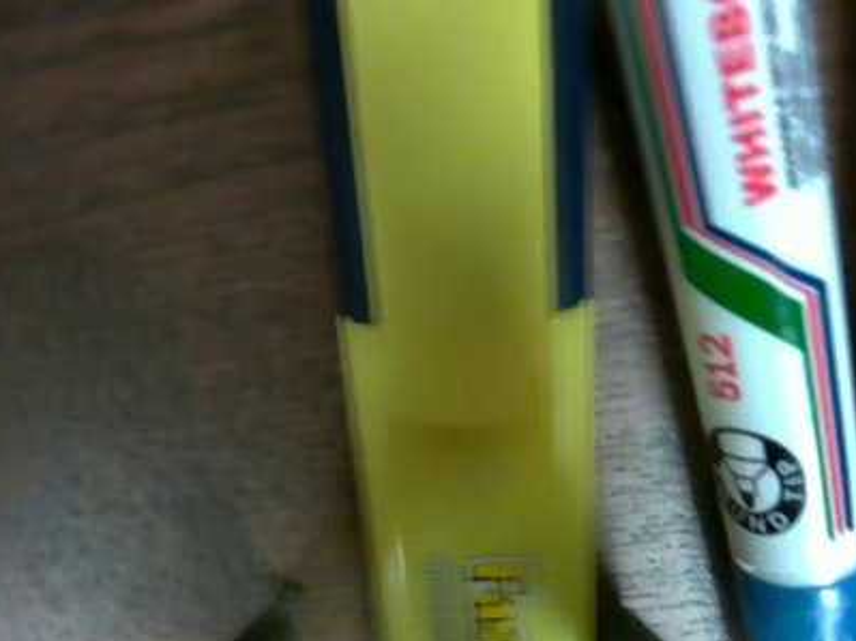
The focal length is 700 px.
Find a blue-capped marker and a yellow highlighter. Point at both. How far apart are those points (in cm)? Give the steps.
Blue-capped marker: pixel (721, 76), depth ~ 5.7 cm
Yellow highlighter: pixel (453, 88), depth ~ 5.7 cm
Difference across the image ~ 2.2 cm
Depth difference = 5.7 - 5.7 = 0.0 cm
Total distance = sqrt(difference across the image**2 + depth difference**2) = sqrt(2.2**2 + 0.0**2) = 2.2 cm
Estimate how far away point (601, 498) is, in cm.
8.9
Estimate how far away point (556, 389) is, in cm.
6.6
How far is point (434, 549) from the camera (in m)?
0.074
